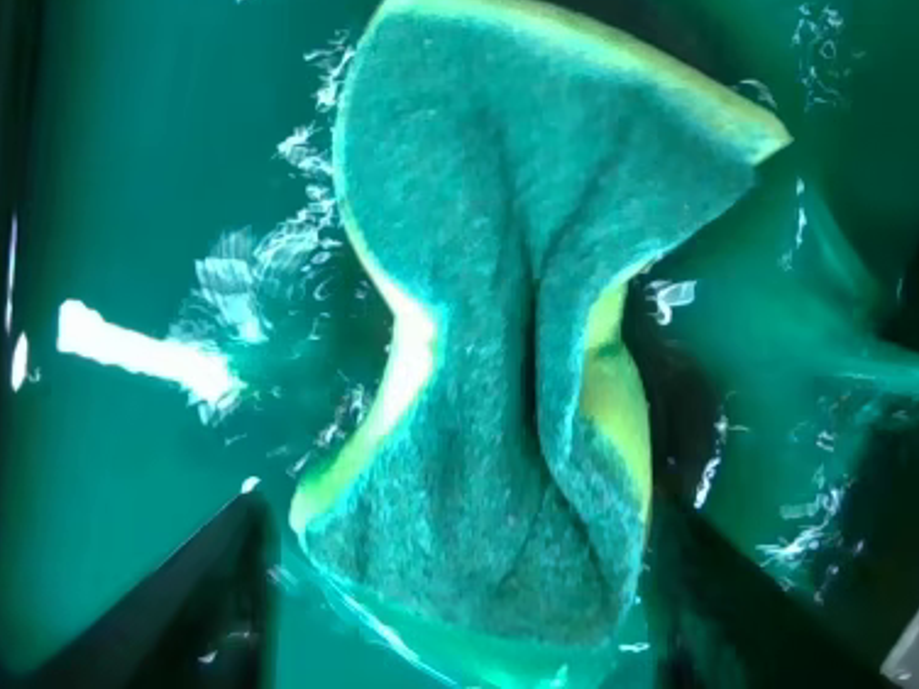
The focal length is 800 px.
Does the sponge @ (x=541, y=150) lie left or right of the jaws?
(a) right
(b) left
(a) right
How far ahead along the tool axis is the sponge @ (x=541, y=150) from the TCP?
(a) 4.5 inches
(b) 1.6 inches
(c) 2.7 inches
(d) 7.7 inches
(b) 1.6 inches
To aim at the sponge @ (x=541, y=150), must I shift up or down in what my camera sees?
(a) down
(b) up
(b) up
